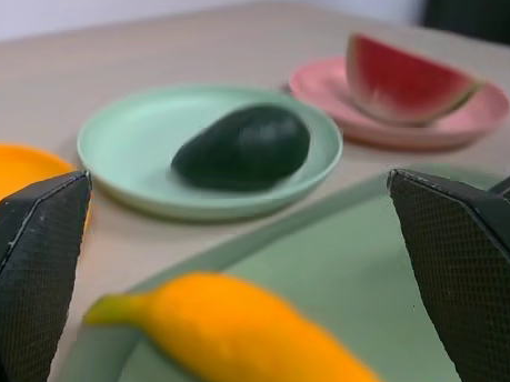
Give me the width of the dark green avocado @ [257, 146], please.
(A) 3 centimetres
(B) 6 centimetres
B

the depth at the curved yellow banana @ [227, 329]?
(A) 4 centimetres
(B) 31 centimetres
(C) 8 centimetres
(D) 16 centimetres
D

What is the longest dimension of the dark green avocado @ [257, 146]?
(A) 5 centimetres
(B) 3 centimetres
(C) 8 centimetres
C

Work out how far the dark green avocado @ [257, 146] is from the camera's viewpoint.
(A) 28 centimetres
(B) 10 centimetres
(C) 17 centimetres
A

